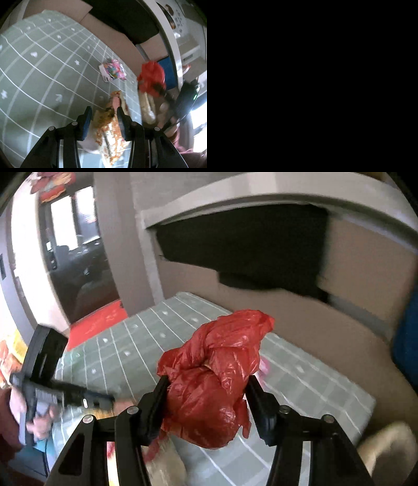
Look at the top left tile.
Along the camera's viewing axis, the red plastic bag seen at 151,77 is 16 centimeters out.
Taking depth into account, the point at 59,107 and the red plastic bag seen at 151,77 are 21 centimeters apart.
From the lens, the point at 59,107 is about 13 centimeters away.
For the point at 140,66 versus the green mat seen at 38,77, closer to the camera is the green mat seen at 38,77.
The z-distance from the camera to the point at 65,119 is 12 centimeters.
The estimated depth of the point at 155,87 from the camera is 16 centimeters.
The segment joining the green mat seen at 38,77 and the point at 129,74 has a length of 43 centimeters.
The camera depth at the point at 152,27 is 24 centimeters.
